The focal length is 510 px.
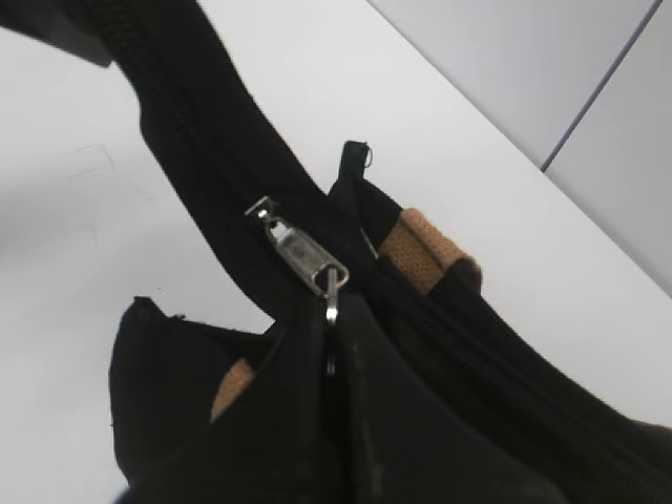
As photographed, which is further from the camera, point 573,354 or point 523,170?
point 523,170

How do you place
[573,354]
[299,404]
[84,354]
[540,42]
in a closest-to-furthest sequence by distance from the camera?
1. [299,404]
2. [84,354]
3. [573,354]
4. [540,42]

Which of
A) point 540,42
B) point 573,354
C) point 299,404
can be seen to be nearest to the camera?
point 299,404

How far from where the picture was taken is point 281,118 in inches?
18.73

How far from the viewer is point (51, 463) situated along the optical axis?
0.953 ft

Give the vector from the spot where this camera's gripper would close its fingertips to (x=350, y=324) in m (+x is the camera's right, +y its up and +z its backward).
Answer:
(0.004, 0.007, 0.019)

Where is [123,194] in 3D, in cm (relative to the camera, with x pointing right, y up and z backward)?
(-16.5, 2.9, -39.8)

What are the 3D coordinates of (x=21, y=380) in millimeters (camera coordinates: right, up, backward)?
(-191, -89, -314)

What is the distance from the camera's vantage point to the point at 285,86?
501 mm

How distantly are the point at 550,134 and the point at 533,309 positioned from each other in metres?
0.175

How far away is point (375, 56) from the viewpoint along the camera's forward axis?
54.2cm

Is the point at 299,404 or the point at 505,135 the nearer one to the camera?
the point at 299,404

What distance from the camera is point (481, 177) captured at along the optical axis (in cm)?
46.0

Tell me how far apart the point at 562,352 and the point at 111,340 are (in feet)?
1.008

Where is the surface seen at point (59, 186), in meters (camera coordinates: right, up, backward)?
(-0.212, 0.035, -0.395)

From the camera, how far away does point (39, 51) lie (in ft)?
1.555

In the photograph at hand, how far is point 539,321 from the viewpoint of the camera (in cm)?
38.2

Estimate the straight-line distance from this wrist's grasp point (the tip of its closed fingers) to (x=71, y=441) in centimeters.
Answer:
25.1

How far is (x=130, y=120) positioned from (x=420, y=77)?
28.3 centimetres

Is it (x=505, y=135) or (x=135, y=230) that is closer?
(x=135, y=230)

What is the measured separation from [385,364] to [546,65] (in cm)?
43.6

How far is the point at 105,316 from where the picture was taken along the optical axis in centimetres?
34.2

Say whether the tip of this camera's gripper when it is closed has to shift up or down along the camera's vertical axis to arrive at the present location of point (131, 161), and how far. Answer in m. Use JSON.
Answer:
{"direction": "up", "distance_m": 0.083}

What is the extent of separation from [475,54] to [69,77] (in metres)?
0.381

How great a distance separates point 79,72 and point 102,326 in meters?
0.252

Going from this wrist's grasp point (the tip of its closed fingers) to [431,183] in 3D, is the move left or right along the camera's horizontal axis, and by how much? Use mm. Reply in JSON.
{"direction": "right", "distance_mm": 82}

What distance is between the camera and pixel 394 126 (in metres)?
0.485
